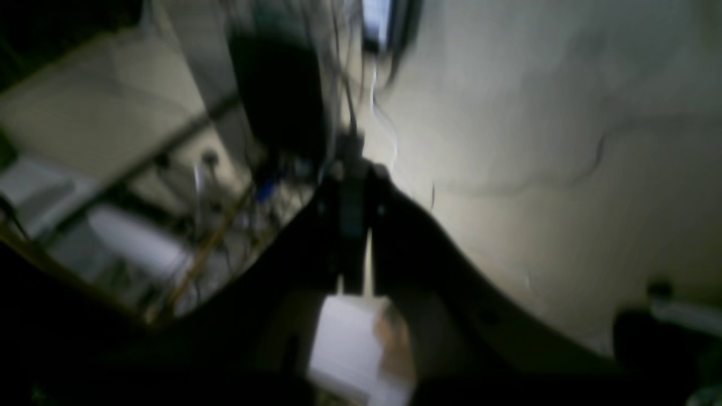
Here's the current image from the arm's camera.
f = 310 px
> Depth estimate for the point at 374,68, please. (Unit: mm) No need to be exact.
That's 501 mm.
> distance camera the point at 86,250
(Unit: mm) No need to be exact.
I'd say 1357 mm.
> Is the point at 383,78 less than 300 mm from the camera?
no
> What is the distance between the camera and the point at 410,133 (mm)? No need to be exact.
I'd estimate 559 mm.
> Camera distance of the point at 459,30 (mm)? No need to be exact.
Somewhere near 417 mm.
